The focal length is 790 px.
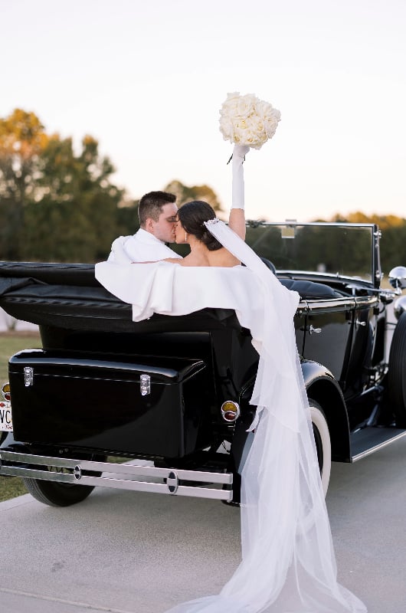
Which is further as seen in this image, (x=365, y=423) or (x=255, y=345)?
(x=365, y=423)

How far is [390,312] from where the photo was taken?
21.0m

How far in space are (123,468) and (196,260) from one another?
1.06 metres

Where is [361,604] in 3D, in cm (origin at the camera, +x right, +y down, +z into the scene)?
(66, 123, 329)

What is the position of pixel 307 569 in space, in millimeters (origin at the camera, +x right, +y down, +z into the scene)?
(451, 1135, 3428)

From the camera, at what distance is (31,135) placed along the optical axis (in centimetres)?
5106

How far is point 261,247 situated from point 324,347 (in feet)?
6.11

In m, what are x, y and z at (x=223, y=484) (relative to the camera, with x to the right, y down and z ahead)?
(0.09, 0.83, 3.70)

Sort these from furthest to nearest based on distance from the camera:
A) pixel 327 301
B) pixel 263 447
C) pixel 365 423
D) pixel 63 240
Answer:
pixel 63 240 > pixel 365 423 > pixel 327 301 > pixel 263 447

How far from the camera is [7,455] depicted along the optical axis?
4031 mm

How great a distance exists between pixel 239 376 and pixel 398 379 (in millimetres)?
2115

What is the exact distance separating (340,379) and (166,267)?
215cm

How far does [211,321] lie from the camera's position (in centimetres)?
360

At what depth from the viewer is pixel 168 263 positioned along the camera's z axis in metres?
3.69

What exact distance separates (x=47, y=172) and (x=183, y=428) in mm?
48835

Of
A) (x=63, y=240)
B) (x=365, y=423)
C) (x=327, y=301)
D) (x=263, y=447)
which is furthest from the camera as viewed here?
(x=63, y=240)

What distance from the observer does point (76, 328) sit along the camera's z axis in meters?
3.92

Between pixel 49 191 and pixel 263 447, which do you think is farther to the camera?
pixel 49 191

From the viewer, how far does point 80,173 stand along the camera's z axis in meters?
51.7

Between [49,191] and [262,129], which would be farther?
[49,191]

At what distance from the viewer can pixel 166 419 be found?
3.59 metres

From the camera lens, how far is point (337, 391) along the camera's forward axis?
4504 mm

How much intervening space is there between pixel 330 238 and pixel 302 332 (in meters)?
2.11
